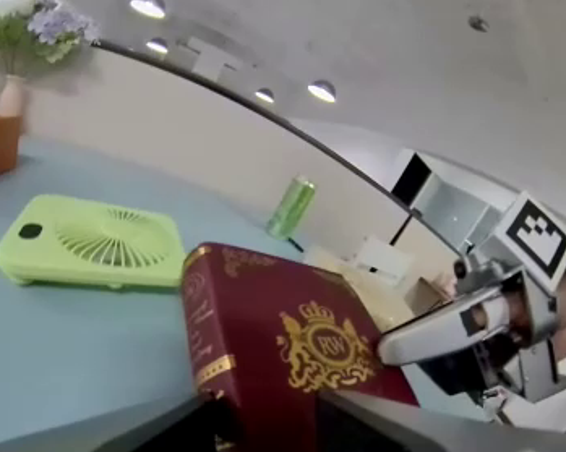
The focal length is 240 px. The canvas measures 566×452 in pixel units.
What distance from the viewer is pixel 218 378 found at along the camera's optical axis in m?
0.099

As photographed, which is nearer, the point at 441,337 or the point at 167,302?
the point at 441,337

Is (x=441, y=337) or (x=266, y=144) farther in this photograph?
(x=266, y=144)

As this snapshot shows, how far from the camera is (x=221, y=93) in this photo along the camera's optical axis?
1.949 ft

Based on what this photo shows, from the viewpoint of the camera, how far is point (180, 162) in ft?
2.025

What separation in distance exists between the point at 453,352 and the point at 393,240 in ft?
3.541

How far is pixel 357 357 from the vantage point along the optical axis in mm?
150

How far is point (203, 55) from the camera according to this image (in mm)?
5260

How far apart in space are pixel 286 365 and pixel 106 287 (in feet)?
0.567

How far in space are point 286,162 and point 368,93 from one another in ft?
15.476

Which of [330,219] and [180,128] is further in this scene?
[330,219]

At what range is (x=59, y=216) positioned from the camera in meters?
0.178

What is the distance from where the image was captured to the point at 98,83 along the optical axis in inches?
17.73

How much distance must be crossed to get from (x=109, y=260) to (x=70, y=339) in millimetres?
70

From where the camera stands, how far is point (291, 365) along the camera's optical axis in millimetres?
112

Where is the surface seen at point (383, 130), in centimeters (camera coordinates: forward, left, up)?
(438.9, -185.1, 179.9)

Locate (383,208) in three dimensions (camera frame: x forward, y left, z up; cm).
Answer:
(102.2, -42.6, 8.3)
